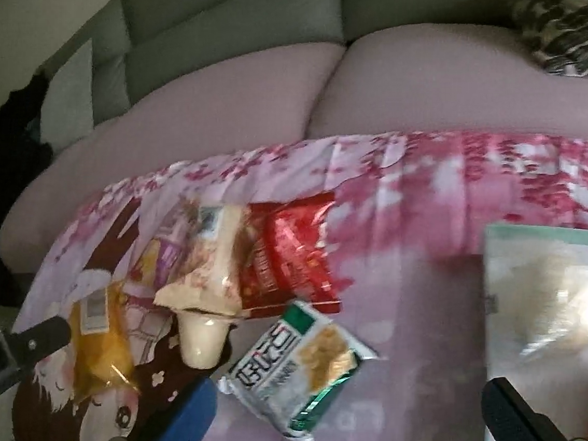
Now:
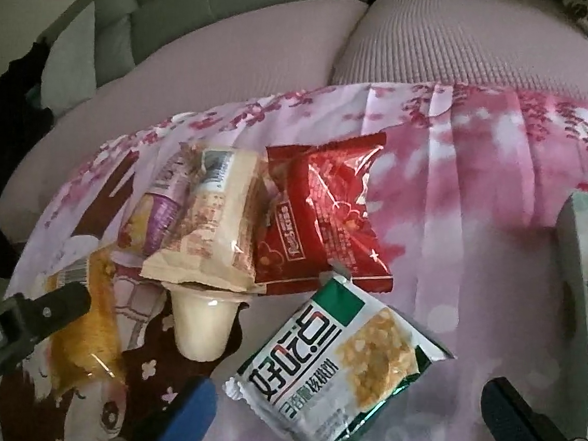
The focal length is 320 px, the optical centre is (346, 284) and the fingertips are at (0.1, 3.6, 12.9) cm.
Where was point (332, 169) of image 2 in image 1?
[296, 222]
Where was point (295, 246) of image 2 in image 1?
[269, 280]
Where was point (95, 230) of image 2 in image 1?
[106, 265]
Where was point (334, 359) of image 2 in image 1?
[295, 359]
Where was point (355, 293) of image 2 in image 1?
[310, 313]
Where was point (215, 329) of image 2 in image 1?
[211, 344]
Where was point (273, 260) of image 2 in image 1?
[254, 291]
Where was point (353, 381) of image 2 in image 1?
[309, 374]
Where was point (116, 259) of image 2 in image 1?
[128, 291]
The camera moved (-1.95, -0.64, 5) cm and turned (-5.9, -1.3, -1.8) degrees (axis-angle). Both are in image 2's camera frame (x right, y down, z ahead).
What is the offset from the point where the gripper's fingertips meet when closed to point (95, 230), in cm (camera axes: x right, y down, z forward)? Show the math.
Match in image 1: (106, 265)
Lens distortion: too large to triangulate
Depth by eye ≈ 22.3 cm
Right of the camera ≈ -23.2 cm
Down from the camera ≈ -5.0 cm
From the fingertips = (right, down, depth) - fingertips = (-23.2, -5.0, 22.3) - (0.1, 3.6, 12.9) = (-23.3, -8.6, 9.4) cm
Would closing now pinch that exact spot? no
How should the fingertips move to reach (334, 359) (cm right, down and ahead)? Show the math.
Match in image 1: (295, 359)
Lens distortion: small
Without the rotation = (295, 359) rotated by (5.9, 1.3, 1.8) degrees = (302, 323)
Parallax in y = 323 - 359 = -36 px
Pixels from centre = 323 - 284 = 39 px
Depth = (focal length · move down - pixels from centre · move ahead) / parallax = (320 · (-0.64) - 39 · 5) / (-36) = (-204.8 - 195) / (-36) = -399.8 / (-36) = 11.1 cm
Right of the camera = (x - centre x) · depth / focal length = (334 - 346) · 11.1 / 320 = -0.4 cm
Down from the camera = (y - centre y) · depth / focal length = (359 - 284) · 11.1 / 320 = 2.6 cm
From the fingertips = (right, down, depth) - fingertips = (-0.4, 2.6, 11.1) - (0.1, 3.6, 12.9) = (-0.5, -1.0, -1.8) cm
Would closing now pinch that exact spot? maybe
